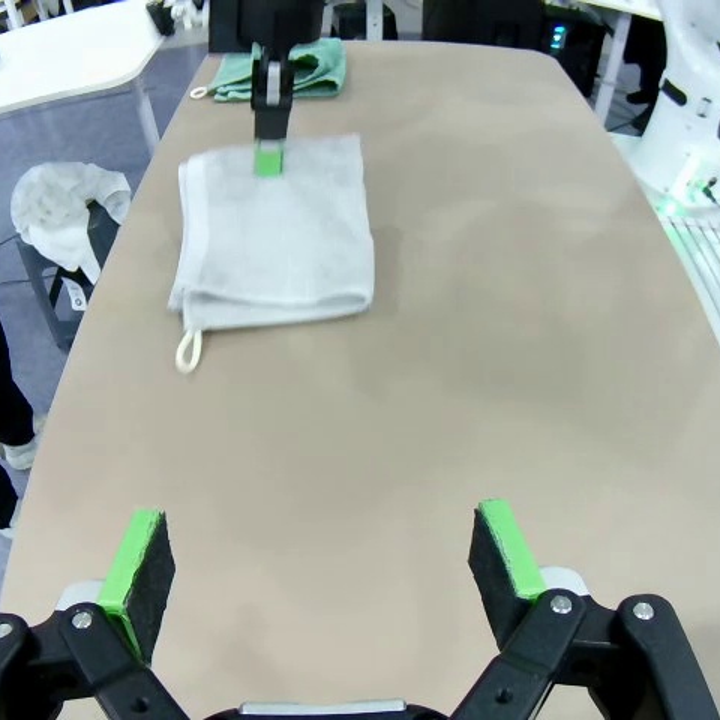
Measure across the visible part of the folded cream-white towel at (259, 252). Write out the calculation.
Real size ≈ 17.1 cm
Edge pixels: (179, 263), (372, 237)
Size in the image = sqrt((372 - 179)^2 + (263 - 237)^2) = 195 px
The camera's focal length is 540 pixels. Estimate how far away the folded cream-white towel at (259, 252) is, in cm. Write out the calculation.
Distance = focal length * real size / size in the image = 540 * 17.1 / 195 = 47.4 cm
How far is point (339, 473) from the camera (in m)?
0.372
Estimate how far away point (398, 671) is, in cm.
29.3
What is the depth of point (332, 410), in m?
0.402
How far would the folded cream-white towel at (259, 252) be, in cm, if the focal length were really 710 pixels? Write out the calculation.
Distance = focal length * real size / size in the image = 710 * 17.1 / 195 = 62.3 cm
